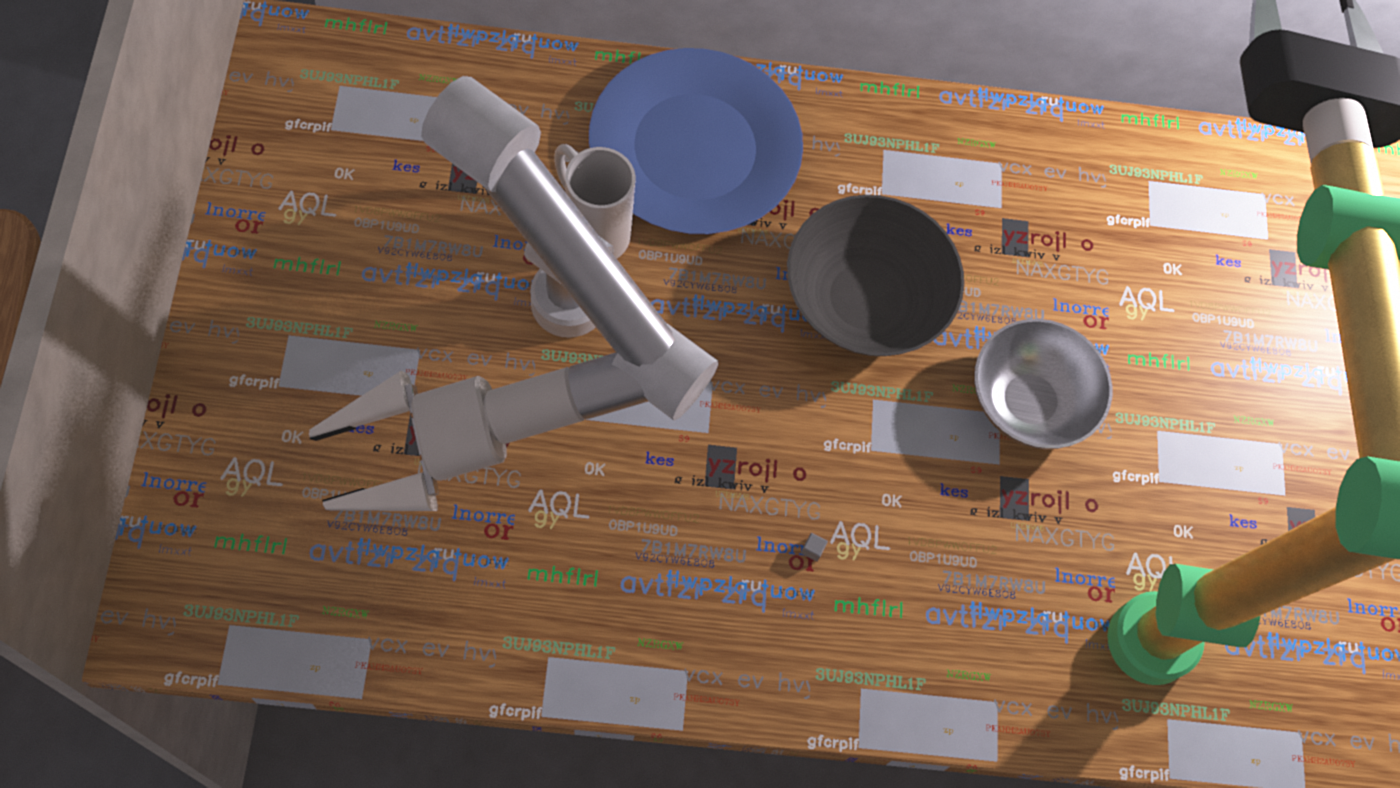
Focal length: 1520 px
For this image, determine the depth of the plate seen at (700, 138). Answer in meters. approximately 1.58 m
Depth reading at the block seen at (814, 547)? Answer in meters. approximately 1.41 m
how far away is the bowl seen at (1043, 384) from the camera in this shot
Answer in meters. approximately 1.51 m
Distance of pixel (264, 346) from the lens? Answer in meters. approximately 1.46 m
Tell me the distance from the viewpoint to pixel (595, 519). Answer in meters. approximately 1.42 m
How do pixel (1232, 771) and pixel (842, 98) compare, which is closer to the camera? pixel (1232, 771)
